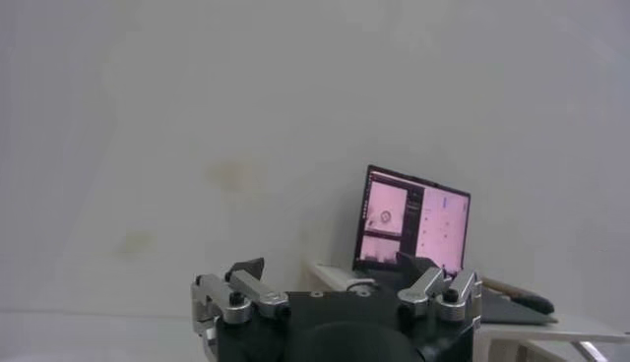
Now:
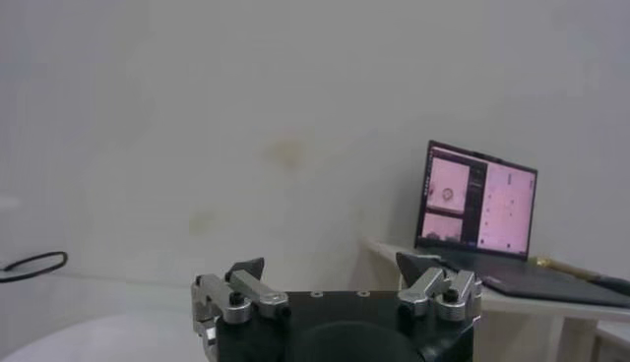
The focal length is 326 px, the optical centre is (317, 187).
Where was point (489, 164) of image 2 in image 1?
[426, 188]
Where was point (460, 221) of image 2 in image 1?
[397, 243]
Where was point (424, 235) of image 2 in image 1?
[362, 257]
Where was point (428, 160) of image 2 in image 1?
[367, 184]
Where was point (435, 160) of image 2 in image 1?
[374, 184]
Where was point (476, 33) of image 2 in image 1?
[416, 64]
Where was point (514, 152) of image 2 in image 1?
[450, 176]
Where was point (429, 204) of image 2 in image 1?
[367, 226]
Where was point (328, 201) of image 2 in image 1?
[268, 223]
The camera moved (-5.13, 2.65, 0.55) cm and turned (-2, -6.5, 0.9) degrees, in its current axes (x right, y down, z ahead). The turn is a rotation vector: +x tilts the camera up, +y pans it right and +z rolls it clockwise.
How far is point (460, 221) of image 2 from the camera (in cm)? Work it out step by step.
In image 1: (397, 243)
Lens distortion: small
Corrected for the turn = (397, 243) rotated by (2, 6.5, -0.9) degrees = (438, 232)
Disparity in x = 438 - 460 = -22 px
Pixels from centre = 438 - 317 = 121 px
Depth = (focal length · move right - pixels from centre · move ahead) / disparity = (326 · (-5.13) - 121 · 0.55) / (-22) = (-1672.38 - 66.55) / (-22) = -1738.93 / (-22) = 79.0 cm
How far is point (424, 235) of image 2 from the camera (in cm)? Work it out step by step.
In image 1: (362, 257)
Lens distortion: small
Corrected for the turn = (362, 257) rotated by (2, 6.5, -0.9) degrees = (401, 246)
Disparity in x = 401 - 424 = -23 px
Pixels from centre = 401 - 317 = 84 px
Depth = (focal length · move right - pixels from centre · move ahead) / disparity = (326 · (-5.13) - 84 · 0.55) / (-23) = (-1672.38 - 46.2) / (-23) = -1718.58 / (-23) = 74.7 cm
